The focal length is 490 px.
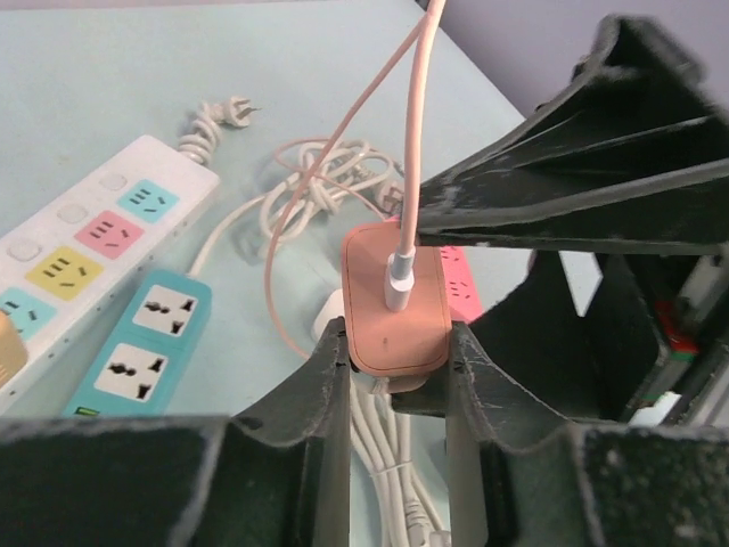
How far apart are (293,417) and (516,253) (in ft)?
1.687

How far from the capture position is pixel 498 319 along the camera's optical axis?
0.621 ft

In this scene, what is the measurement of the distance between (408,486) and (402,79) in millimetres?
527

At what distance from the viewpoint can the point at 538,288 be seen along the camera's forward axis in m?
0.202

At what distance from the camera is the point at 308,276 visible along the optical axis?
453 mm

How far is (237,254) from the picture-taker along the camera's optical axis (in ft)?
1.454

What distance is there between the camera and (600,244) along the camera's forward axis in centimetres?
10.9

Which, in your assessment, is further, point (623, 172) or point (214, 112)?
point (214, 112)

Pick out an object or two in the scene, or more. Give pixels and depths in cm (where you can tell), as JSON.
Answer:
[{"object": "pink cable", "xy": [417, 125]}, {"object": "salmon-pink square plug adapter", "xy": [392, 308], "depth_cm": 12.4}]

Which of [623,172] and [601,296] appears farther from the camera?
[601,296]

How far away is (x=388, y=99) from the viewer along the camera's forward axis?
635mm

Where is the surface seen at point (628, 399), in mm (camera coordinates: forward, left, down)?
(152, -87, 41)

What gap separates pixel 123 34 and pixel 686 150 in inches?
23.19

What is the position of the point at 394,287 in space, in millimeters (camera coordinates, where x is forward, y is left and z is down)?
(116, -7, 3)

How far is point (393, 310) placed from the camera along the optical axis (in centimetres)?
12.5

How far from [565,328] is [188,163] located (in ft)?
1.190

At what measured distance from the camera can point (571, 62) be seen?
0.676m

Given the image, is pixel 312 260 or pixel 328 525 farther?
pixel 312 260
